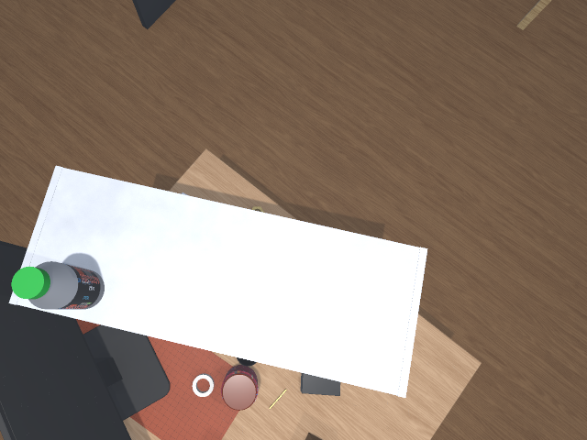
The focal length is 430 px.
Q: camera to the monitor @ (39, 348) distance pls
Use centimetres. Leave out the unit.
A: 66.1
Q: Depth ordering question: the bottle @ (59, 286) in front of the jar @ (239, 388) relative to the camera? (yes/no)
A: yes
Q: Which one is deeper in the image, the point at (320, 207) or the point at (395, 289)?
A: point at (320, 207)
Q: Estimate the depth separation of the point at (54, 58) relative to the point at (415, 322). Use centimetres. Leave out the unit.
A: 137.1
